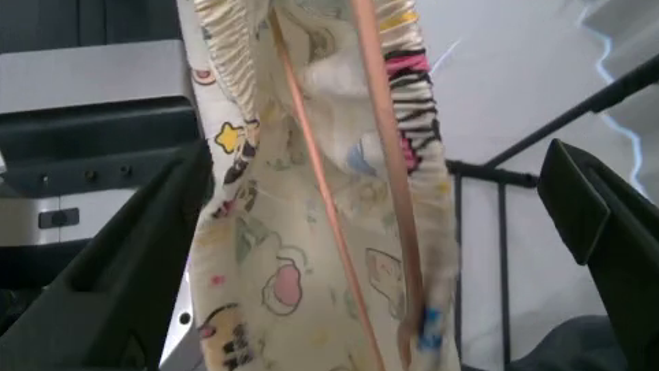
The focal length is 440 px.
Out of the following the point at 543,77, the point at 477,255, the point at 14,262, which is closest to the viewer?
the point at 14,262

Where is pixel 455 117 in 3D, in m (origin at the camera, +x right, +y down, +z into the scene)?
(0.387, -0.210, 1.327)

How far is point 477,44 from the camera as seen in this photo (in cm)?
141.8

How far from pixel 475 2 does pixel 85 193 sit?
1.462m

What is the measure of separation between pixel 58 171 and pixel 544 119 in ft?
4.572

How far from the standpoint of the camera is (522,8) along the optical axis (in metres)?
1.493

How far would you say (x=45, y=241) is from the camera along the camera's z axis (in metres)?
0.317

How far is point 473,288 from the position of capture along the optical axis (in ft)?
3.882

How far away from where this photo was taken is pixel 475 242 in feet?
4.013

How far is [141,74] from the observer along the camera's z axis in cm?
33.8

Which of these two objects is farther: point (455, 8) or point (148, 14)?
point (455, 8)

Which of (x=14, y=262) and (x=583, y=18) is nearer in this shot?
(x=14, y=262)

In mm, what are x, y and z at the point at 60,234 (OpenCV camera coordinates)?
(-191, 35, 320)

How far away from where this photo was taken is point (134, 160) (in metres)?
0.352

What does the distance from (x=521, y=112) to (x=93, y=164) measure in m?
1.322

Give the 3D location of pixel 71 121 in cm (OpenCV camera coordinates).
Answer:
(-19.3, -4.9, 33.4)

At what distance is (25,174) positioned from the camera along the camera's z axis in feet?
1.112

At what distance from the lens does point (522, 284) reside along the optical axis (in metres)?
1.223

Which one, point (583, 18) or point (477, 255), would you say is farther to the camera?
point (583, 18)

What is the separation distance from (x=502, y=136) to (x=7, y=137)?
4.195 feet

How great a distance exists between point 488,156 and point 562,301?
18.10 inches

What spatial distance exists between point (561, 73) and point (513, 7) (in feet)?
0.929

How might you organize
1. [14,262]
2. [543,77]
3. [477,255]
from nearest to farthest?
1. [14,262]
2. [477,255]
3. [543,77]
